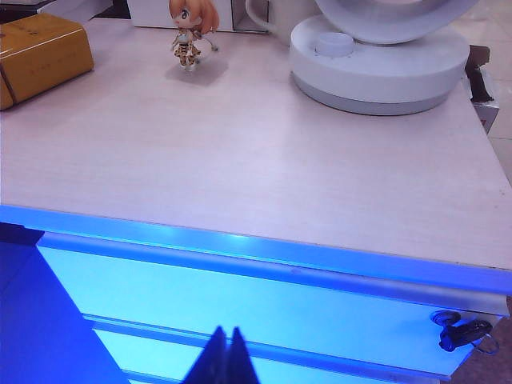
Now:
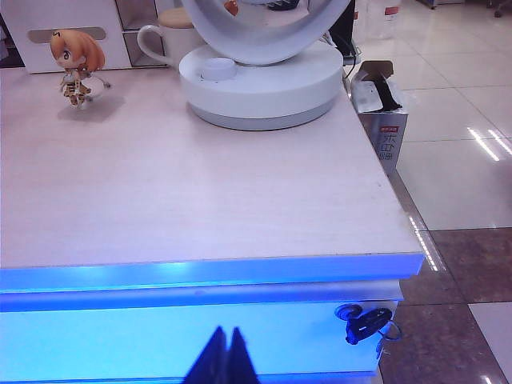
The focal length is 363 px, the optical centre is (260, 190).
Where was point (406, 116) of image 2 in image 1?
[496, 110]
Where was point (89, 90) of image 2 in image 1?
[199, 52]
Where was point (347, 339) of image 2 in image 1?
[441, 344]
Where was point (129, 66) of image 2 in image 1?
[231, 28]
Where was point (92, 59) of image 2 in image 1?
[207, 21]
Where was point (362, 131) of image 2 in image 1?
[482, 131]
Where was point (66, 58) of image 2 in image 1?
[183, 17]
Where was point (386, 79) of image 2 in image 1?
[480, 67]
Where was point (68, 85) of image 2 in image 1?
[181, 45]
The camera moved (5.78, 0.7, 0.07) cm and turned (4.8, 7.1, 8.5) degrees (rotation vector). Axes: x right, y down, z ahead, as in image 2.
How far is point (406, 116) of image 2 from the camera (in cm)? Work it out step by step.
Match in image 1: (496, 110)
Lens distortion: small
With the camera's turn undone = (496, 110) rotated by (-4.8, -7.1, -8.5) degrees = (423, 118)
Shift in x = 423 - 406 = 17 px
Pixels from centre = 423 - 260 = 163 px
Depth = (focal length * move right - pixels from centre * move ahead) / shift = (363 * 5.78 - 163 * 0.07) / 17 = (2098.14 - 11.41) / 17 = 2086.73 / 17 = 122.7 cm
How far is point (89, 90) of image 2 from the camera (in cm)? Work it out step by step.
Match in image 1: (199, 52)
Lens distortion: small
With the camera's turn undone = (199, 52) rotated by (-4.8, -7.1, -8.5) degrees = (136, 96)
Shift in x = 136 - 89 = 47 px
Pixels from centre = 136 - 260 = -124 px
Depth = (focal length * move right - pixels from centre * move ahead) / shift = (363 * 5.78 - (-124) * 0.07) / 47 = (2098.14 - (-8.68)) / 47 = 2106.82 / 47 = 44.8 cm
